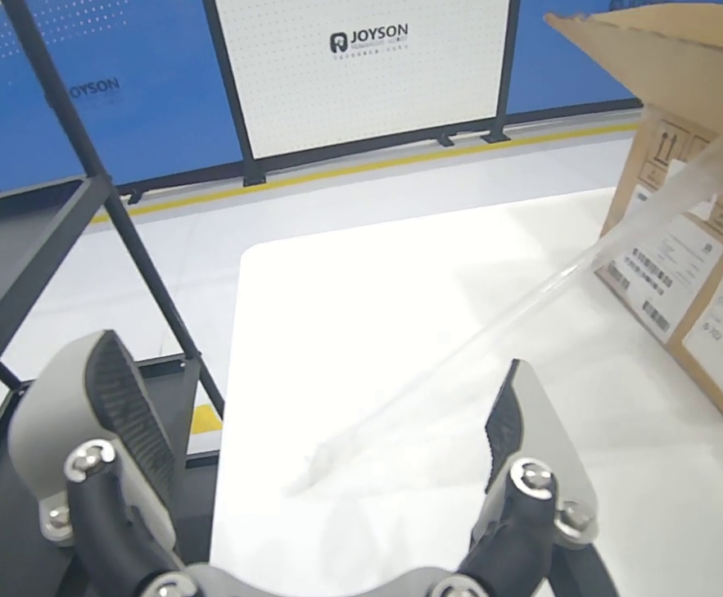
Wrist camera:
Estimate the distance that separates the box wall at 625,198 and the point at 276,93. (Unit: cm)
About 215.7 centimetres.

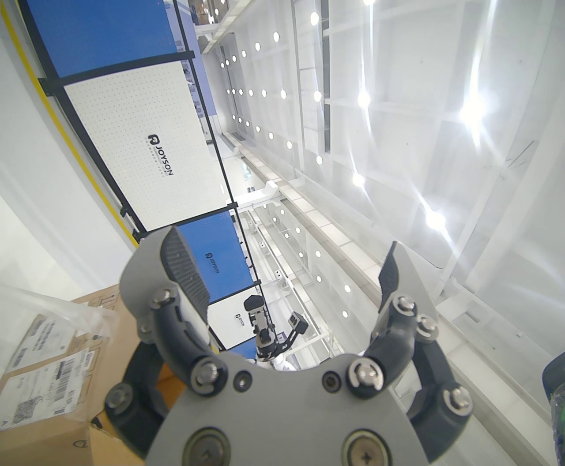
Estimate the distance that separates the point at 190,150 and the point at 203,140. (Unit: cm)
About 16.4 centimetres.

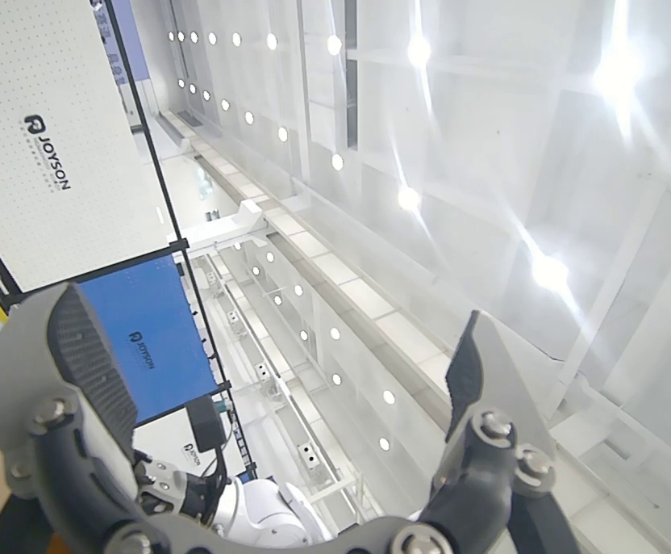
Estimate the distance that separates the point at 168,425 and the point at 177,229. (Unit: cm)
About 187.7 centimetres.

